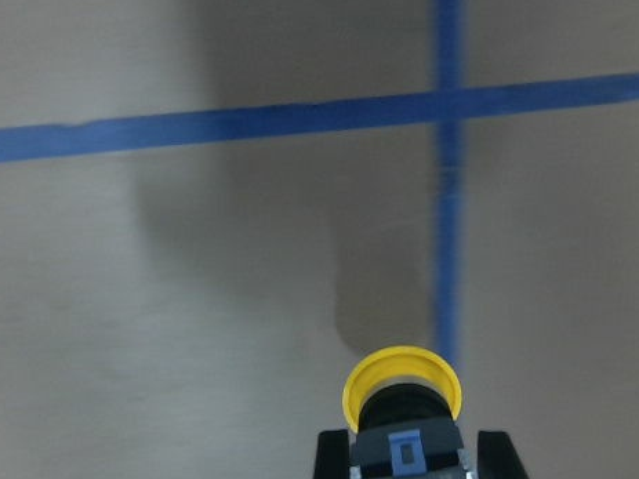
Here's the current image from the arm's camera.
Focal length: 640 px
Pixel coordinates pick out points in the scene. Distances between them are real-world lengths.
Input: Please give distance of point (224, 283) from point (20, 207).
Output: Looks like 2.7 inches.
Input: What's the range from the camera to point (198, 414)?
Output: I'd say 9.4 inches.
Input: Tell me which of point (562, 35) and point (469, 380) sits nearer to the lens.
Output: Point (562, 35) is closer.
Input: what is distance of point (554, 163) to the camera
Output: It's about 9.1 inches away.
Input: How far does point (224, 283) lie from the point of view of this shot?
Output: It's about 8.9 inches away.
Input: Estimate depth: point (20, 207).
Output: Roughly 8.2 inches from the viewpoint.
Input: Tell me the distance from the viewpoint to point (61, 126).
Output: Maybe 8.0 inches.
